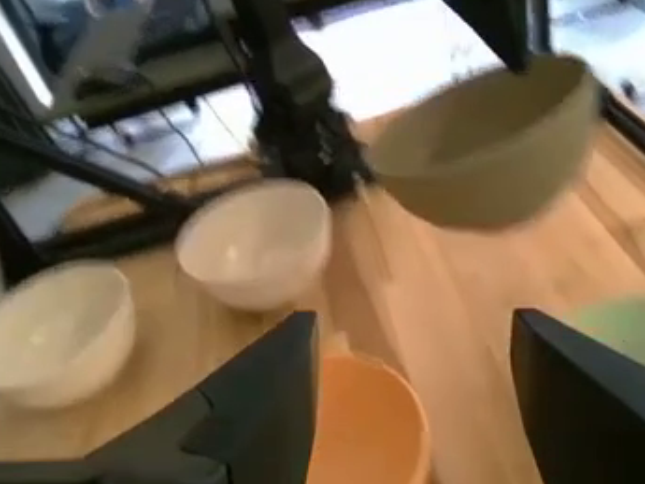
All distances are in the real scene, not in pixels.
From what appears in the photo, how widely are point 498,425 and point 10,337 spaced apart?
458mm

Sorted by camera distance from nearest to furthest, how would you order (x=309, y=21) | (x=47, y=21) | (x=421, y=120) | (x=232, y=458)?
1. (x=232, y=458)
2. (x=421, y=120)
3. (x=309, y=21)
4. (x=47, y=21)

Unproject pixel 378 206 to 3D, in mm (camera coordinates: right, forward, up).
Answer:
(67, 706, 41)

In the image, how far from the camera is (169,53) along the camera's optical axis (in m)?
1.133

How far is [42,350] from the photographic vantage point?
613mm

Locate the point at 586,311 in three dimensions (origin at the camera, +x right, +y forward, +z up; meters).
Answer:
(0.186, 0.417, -0.049)

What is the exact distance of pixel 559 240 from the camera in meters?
0.581

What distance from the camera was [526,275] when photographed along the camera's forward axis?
0.558m

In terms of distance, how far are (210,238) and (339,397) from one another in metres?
0.259

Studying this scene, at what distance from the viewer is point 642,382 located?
0.243ft

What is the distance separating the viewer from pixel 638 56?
260.9 centimetres

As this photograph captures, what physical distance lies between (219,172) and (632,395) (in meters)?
0.818

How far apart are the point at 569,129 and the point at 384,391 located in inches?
8.38

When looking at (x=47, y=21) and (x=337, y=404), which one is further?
(x=47, y=21)

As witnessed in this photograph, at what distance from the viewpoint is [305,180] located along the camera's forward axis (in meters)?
0.729

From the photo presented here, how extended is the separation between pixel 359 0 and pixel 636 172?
22.56 inches

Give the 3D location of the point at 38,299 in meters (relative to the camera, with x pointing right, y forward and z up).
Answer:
(-0.280, 0.624, -0.057)

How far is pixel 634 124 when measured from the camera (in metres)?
0.676

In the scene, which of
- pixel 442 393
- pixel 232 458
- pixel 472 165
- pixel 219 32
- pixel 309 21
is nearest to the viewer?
pixel 232 458

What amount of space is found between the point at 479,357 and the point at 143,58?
0.888 metres

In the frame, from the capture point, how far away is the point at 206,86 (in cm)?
104.3

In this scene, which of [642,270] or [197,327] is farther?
[197,327]

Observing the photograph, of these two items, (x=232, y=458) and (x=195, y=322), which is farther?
(x=195, y=322)
